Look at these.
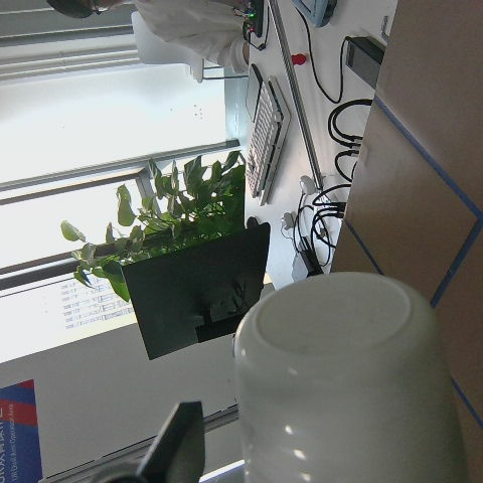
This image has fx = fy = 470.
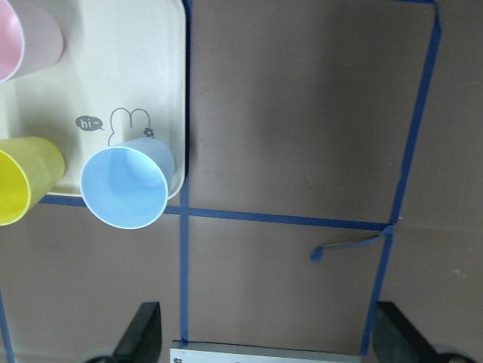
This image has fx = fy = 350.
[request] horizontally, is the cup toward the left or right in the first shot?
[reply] right
